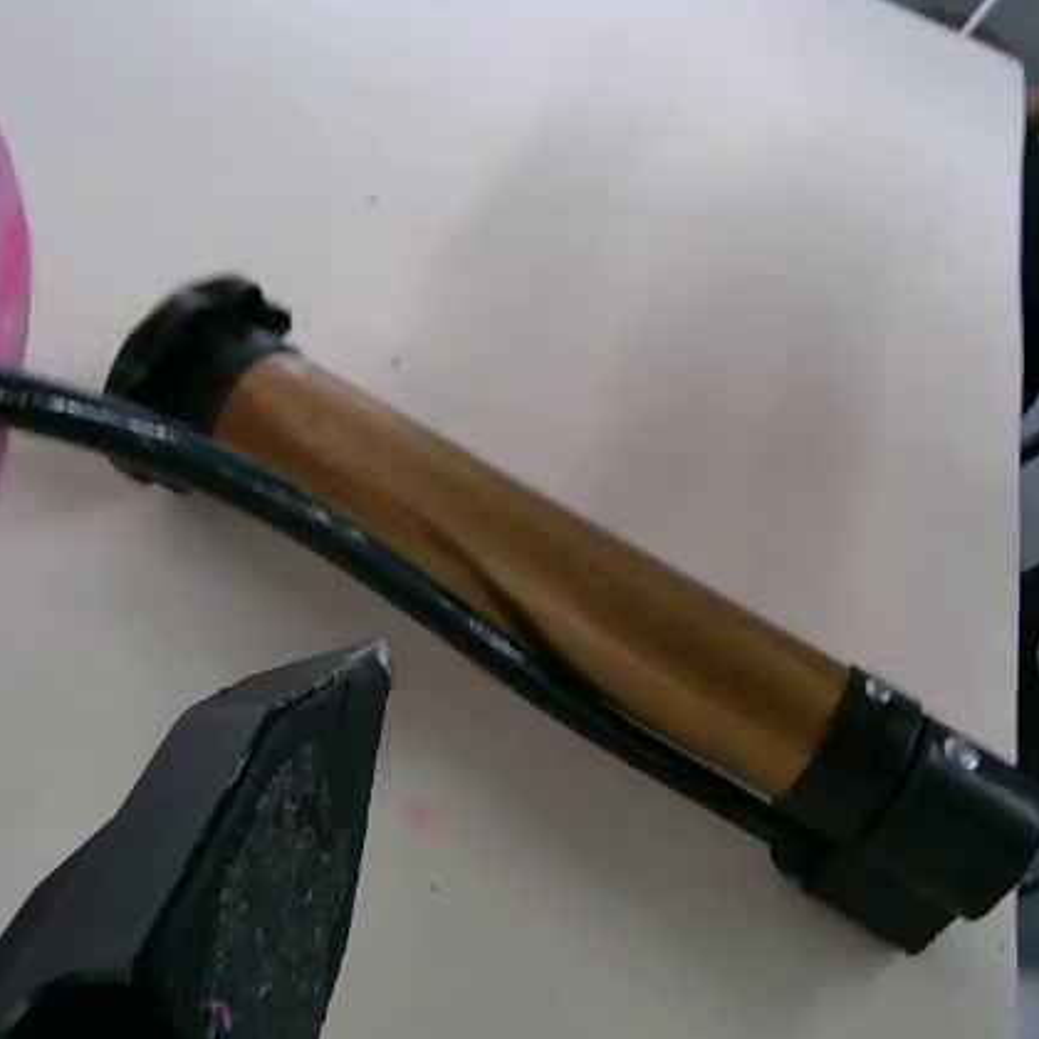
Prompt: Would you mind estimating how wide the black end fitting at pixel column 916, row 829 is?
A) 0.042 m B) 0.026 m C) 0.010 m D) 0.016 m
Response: A)

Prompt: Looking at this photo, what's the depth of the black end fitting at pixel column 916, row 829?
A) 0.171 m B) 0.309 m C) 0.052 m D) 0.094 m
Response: A)

